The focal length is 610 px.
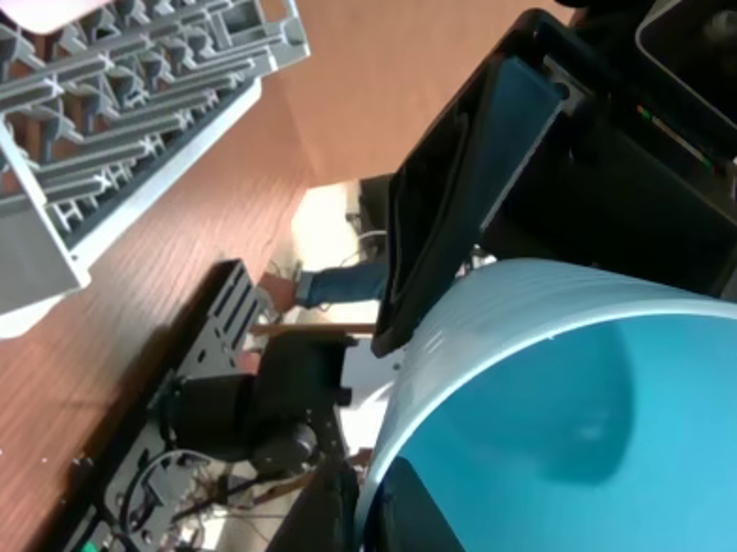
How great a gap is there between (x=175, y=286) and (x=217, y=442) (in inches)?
6.93

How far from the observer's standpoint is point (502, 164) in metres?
0.150

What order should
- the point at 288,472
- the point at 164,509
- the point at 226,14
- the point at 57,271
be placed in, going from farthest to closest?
the point at 226,14
the point at 164,509
the point at 288,472
the point at 57,271

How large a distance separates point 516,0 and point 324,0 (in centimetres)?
25.2

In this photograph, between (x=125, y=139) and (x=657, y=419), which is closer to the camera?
(x=657, y=419)

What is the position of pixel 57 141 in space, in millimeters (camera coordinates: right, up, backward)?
(-218, 94, -420)

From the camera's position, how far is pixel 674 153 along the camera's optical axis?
161mm

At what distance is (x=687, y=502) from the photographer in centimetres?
11.0

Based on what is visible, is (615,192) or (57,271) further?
(57,271)

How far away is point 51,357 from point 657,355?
0.383 m

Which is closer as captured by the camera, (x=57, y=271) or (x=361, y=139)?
(x=57, y=271)

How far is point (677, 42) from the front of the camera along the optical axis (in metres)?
0.145

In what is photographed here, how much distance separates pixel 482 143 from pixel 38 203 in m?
0.214

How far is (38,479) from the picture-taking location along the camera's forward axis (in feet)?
1.207

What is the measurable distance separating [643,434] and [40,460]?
1.210 feet

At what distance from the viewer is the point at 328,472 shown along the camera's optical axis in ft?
0.283

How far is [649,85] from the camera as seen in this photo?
0.164m

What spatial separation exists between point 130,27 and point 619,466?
520 millimetres

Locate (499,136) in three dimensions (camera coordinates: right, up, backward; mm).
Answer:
(32, 34, -151)

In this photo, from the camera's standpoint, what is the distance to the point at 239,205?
0.692 meters

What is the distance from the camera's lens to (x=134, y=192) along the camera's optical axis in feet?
1.500

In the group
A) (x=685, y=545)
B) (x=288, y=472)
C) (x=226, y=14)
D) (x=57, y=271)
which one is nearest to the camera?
(x=685, y=545)

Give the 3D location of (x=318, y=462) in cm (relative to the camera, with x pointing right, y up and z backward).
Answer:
(-3.3, -12.3, -40.2)
